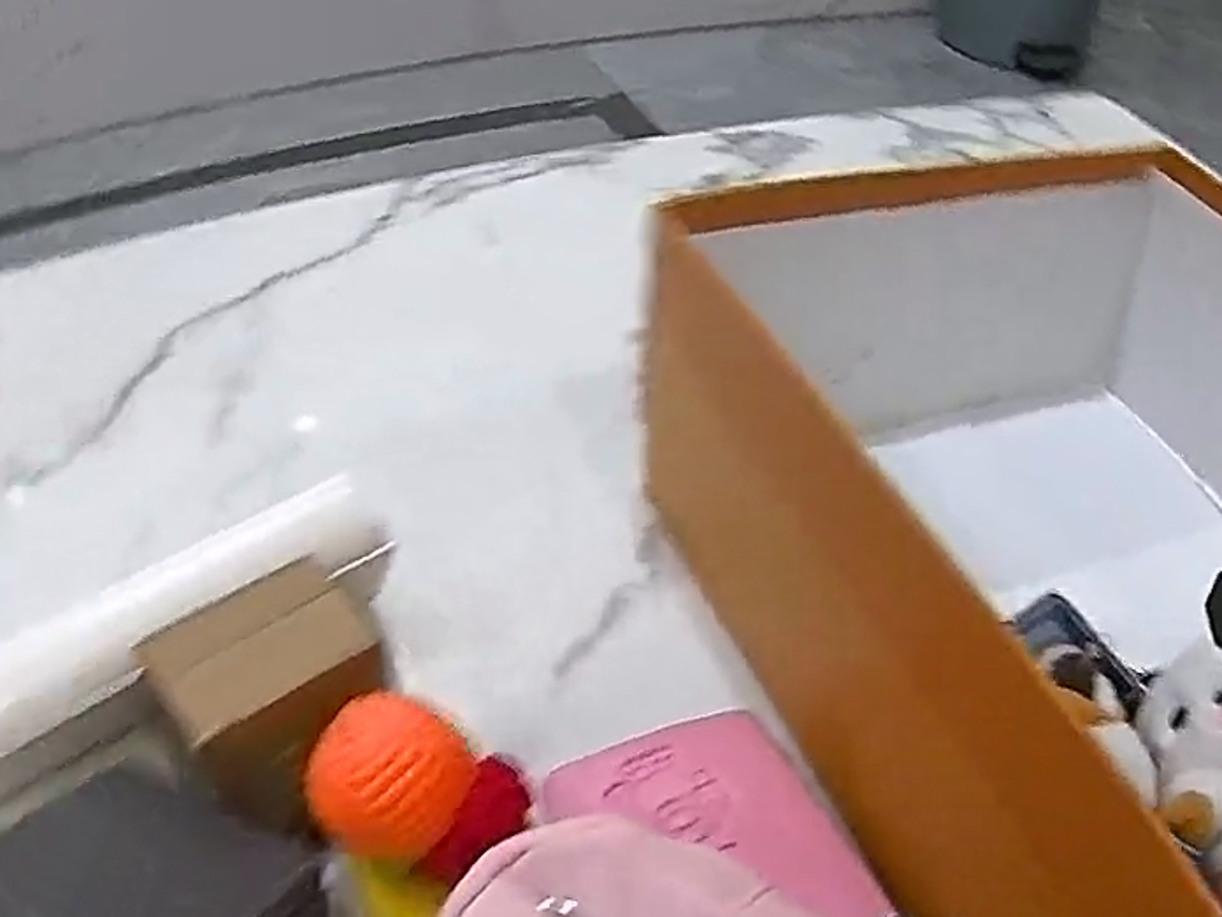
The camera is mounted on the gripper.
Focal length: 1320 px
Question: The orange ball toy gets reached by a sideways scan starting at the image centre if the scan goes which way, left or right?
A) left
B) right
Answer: A

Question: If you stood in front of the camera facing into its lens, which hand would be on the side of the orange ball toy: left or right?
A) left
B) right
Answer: B

